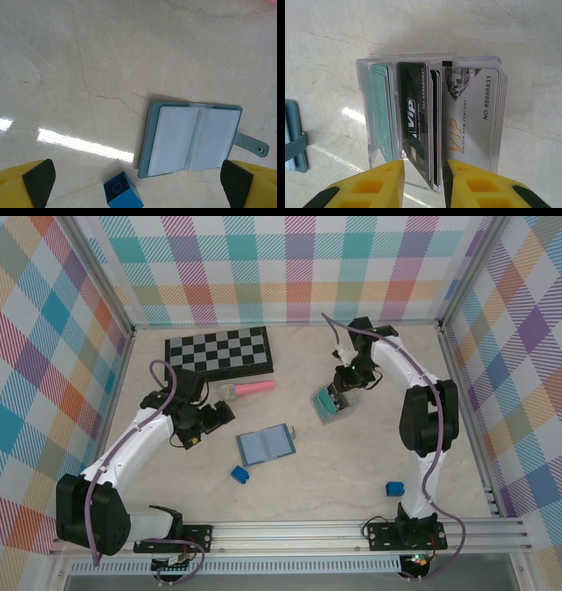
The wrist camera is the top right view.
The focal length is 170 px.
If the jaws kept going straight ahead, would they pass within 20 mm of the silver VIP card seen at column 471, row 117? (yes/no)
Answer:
No.
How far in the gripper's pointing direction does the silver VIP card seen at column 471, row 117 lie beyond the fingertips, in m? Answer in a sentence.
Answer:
Measured along the approach axis, the fingertips are short of the silver VIP card seen at column 471, row 117 by 0.023 m.
